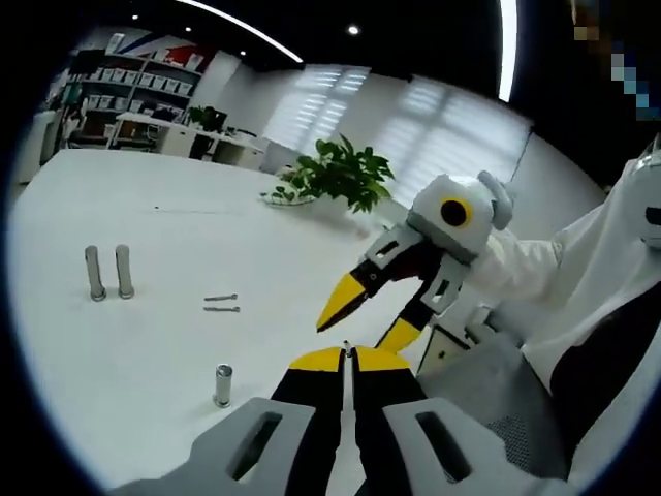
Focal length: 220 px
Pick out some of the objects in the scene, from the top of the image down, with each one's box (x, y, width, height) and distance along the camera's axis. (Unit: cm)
- white window blind: [264, 66, 105, 88], 299.8 cm
- white window blind: [374, 78, 156, 130], 213.8 cm
- green potted plant: [261, 134, 133, 79], 77.6 cm
- silver metal cylinder: [213, 364, 20, 44], 12.8 cm

